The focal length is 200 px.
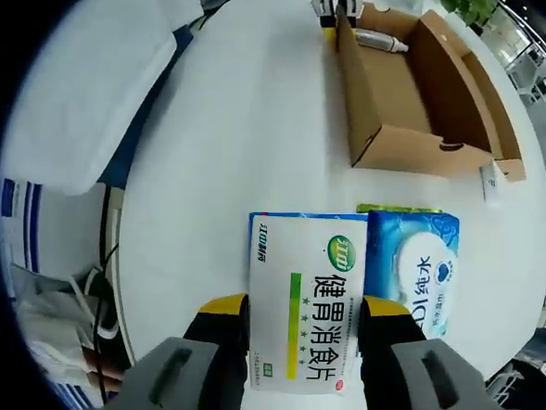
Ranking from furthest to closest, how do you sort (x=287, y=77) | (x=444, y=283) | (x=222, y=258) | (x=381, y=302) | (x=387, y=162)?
(x=287, y=77), (x=222, y=258), (x=387, y=162), (x=444, y=283), (x=381, y=302)

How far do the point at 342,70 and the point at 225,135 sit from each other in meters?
0.195

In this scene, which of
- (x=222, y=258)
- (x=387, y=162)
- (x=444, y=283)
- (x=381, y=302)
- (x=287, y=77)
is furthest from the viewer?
(x=287, y=77)

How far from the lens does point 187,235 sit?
0.216 meters

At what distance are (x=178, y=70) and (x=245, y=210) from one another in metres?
0.308

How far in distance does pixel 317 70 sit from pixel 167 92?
25.2 cm

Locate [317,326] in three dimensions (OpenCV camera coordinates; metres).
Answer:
(0.022, 0.063, 0.085)

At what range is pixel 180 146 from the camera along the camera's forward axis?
0.238 meters

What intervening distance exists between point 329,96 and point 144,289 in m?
0.368

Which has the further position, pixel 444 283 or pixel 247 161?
pixel 247 161

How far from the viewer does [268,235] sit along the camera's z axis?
0.098m

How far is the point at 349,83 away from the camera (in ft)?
0.652

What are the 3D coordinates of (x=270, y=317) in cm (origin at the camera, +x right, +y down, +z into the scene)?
(-0.3, 5.9, 9.0)

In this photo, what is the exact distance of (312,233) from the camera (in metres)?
0.094

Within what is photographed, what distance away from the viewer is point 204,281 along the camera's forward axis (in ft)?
0.671

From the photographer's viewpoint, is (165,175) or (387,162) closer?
(387,162)

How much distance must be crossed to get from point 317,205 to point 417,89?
0.265 metres

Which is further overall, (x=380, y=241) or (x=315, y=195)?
(x=315, y=195)

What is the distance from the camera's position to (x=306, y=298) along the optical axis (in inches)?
3.48

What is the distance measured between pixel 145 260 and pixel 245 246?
14.9 centimetres

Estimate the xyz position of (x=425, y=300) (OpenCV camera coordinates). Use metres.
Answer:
(0.128, 0.082, 0.114)

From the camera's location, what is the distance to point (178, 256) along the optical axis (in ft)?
0.699

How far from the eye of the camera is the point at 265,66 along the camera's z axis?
9.79 inches
